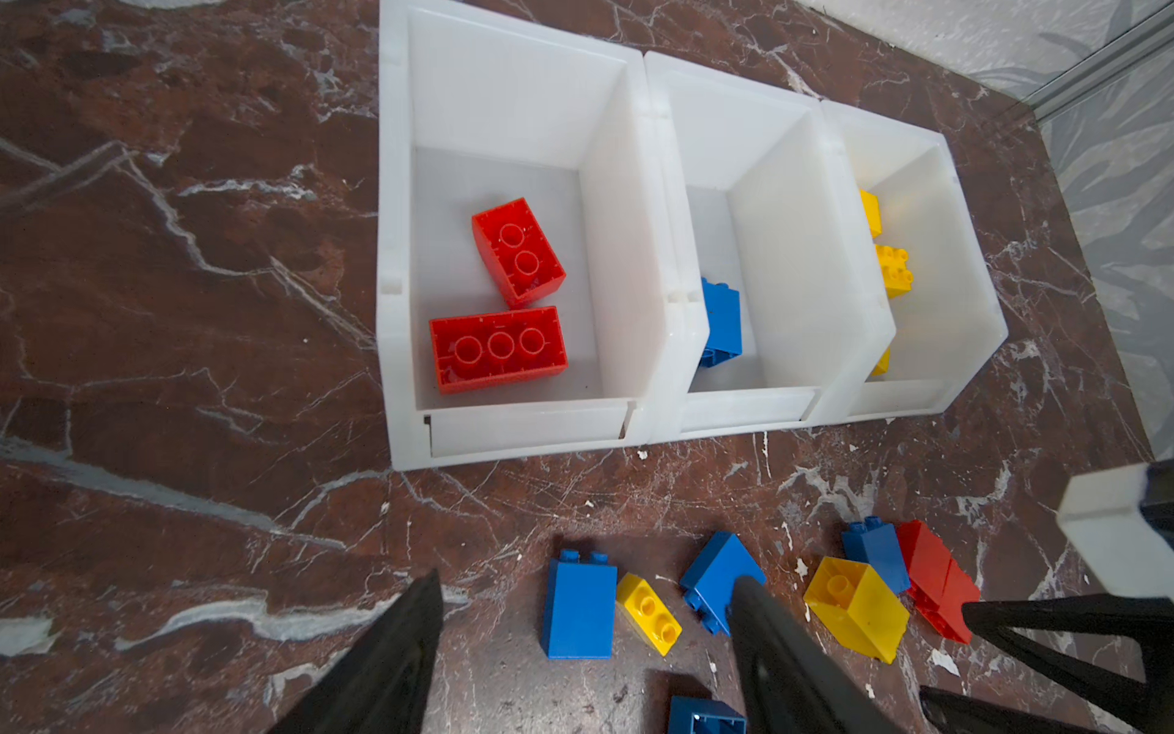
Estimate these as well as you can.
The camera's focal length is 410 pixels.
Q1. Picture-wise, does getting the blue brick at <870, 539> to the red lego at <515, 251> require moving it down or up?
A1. Up

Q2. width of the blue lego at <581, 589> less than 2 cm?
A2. No

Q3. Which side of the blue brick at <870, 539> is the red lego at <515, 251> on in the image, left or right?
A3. Left

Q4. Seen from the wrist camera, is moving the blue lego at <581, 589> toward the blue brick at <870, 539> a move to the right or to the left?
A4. Right

